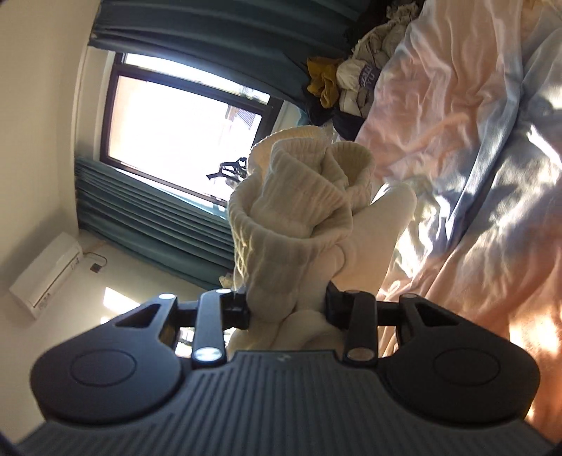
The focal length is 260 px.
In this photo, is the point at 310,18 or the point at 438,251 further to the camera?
the point at 310,18

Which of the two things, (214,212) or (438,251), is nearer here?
(438,251)

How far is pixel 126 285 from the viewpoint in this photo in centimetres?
200.6

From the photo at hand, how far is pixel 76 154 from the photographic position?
5.802 feet

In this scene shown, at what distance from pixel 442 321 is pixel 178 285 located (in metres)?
2.503

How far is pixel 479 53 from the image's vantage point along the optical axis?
0.802 feet

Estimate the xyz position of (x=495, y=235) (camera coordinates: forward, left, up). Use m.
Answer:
(0.204, -0.214, -0.017)

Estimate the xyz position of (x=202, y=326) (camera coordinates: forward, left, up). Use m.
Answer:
(0.069, 0.025, -0.031)

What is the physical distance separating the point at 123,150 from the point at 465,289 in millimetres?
2489

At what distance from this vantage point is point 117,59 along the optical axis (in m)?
1.487

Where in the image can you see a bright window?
(176,133)

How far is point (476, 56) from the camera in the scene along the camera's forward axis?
0.252 m

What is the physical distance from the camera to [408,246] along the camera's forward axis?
355 millimetres

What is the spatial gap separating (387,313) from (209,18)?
5.854 ft

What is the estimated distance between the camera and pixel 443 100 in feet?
1.031

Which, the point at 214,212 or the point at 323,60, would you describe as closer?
the point at 323,60

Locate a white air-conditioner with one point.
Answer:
[46,274]

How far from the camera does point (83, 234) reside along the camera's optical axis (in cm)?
212.2

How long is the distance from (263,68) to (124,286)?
210.2 cm
